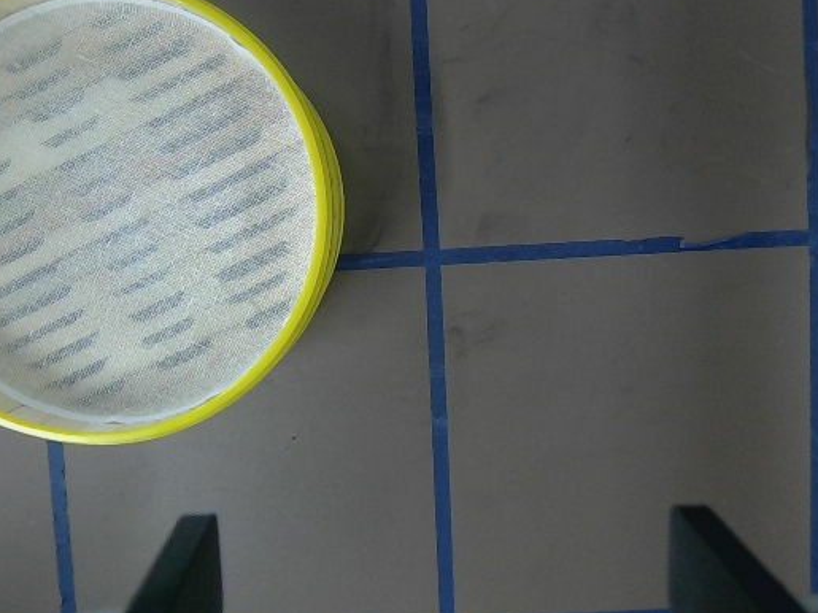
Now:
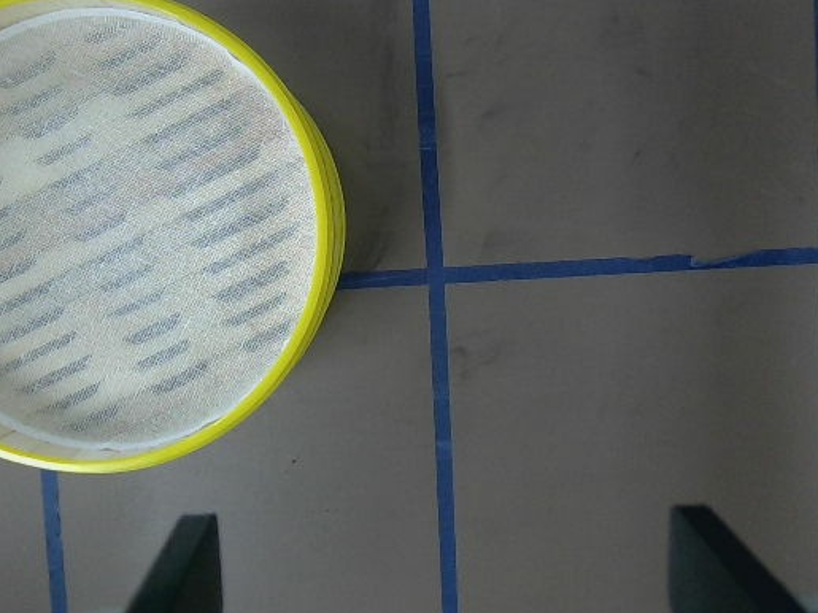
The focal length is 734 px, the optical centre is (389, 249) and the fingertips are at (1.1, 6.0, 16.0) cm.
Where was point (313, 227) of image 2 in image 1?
[313, 208]
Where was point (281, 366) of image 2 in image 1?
[282, 342]
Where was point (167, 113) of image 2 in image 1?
[171, 97]
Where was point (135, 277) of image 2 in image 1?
[141, 256]
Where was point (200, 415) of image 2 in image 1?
[204, 389]
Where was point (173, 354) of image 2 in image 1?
[177, 331]
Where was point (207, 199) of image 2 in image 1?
[209, 180]
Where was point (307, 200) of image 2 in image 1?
[307, 182]
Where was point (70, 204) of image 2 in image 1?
[76, 185]
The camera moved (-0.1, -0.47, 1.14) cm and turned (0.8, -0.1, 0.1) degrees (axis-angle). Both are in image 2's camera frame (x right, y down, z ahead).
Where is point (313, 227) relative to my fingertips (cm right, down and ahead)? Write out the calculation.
Same point in image 1: (313, 208)
Lens distortion: small
With the camera's turn undone = (313, 208) rotated by (-0.8, 0.1, -0.1) degrees = (314, 218)
Disparity in y = 218 - 227 = -9 px, too small to triangulate
Depth by eye ≈ 35.4 cm
Right of the camera = (x - centre x) × depth / focal length = (313 - 389) × 35.4 / 734 = -3.7 cm
Down from the camera = (y - centre y) × depth / focal length = (227 - 249) × 35.4 / 734 = -1.1 cm
Offset = (right, down, depth) - fingertips = (-3.7, -1.1, 35.4) - (1.1, 6.0, 16.0) = (-4.8, -7.1, 19.4) cm
If I closed now, would that point be between the fingertips? no
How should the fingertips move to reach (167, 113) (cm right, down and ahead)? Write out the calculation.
Same point in image 1: (171, 97)
Lens distortion: small
With the camera's turn undone = (171, 97) rotated by (-0.8, 0.1, -0.1) degrees = (173, 108)
Disparity in x = 173 - 167 = 6 px, too small to triangulate
Depth by eye ≈ 35.2 cm
Right of the camera = (x - centre x) × depth / focal length = (167 - 389) × 35.2 / 734 = -10.6 cm
Down from the camera = (y - centre y) × depth / focal length = (113 - 249) × 35.2 / 734 = -6.5 cm
Offset = (right, down, depth) - fingertips = (-10.6, -6.5, 35.2) - (1.1, 6.0, 16.0) = (-11.7, -12.5, 19.2) cm
If I closed now, would that point be between the fingertips? no
